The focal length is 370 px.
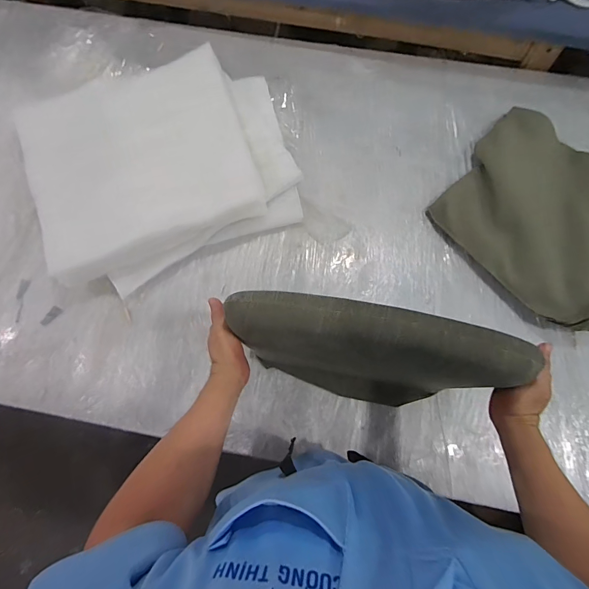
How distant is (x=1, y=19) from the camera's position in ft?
3.827

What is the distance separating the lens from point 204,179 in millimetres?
876

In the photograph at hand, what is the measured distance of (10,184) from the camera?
0.979 metres

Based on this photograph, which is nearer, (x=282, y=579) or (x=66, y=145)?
(x=282, y=579)

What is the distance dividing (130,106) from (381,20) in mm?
766

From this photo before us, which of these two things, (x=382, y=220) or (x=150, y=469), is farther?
(x=382, y=220)

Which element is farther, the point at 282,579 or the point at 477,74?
the point at 477,74

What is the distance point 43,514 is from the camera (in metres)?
1.343

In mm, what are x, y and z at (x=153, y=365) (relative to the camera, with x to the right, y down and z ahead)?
(-323, 161, 851)

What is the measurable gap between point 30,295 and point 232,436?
0.597 metres

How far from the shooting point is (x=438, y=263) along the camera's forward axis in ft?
3.006

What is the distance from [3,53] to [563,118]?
166.9 cm

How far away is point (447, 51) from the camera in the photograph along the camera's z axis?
44.30 inches

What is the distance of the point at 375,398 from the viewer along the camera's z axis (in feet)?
2.684

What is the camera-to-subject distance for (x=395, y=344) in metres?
0.474

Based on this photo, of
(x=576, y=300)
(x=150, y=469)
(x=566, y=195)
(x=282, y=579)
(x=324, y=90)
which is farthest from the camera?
(x=324, y=90)

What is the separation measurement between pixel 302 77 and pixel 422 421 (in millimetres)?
983

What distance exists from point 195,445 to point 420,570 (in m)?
0.303

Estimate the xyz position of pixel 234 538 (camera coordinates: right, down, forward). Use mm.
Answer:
(-42, 168, 256)

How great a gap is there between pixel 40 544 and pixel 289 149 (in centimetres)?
156.8

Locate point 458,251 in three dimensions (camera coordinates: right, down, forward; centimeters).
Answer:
(40.5, -10.7, 91.9)

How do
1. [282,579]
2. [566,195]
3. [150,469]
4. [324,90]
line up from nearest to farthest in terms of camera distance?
[282,579], [150,469], [566,195], [324,90]

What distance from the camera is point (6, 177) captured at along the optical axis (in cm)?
99.0
